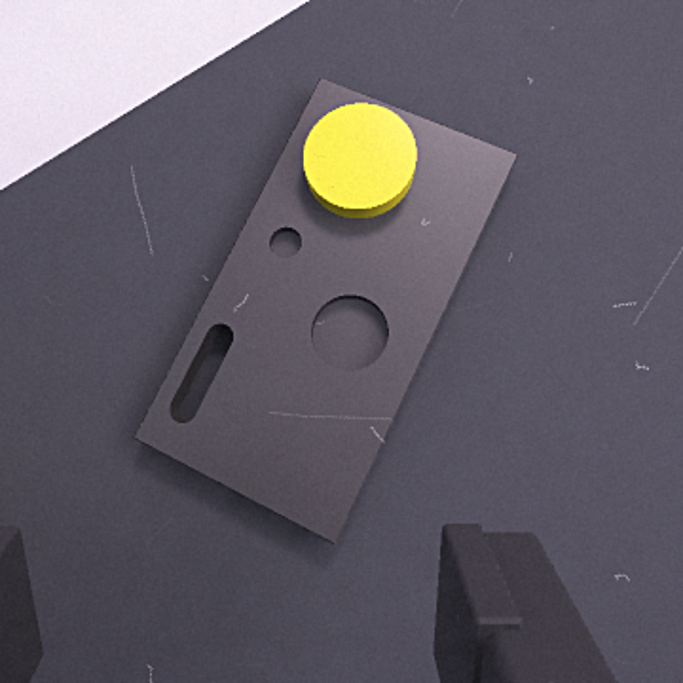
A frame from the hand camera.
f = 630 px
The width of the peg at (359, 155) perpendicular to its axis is 30mm.
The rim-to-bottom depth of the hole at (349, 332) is 4mm.
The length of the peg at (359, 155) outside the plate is 7mm.
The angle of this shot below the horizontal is 80°.
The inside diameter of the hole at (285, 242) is 9mm.
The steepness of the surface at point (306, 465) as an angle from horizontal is 0°.
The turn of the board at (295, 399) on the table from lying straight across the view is 64°.
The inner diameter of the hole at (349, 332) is 21mm.
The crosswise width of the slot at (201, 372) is 8mm.
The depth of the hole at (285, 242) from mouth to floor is 4mm.
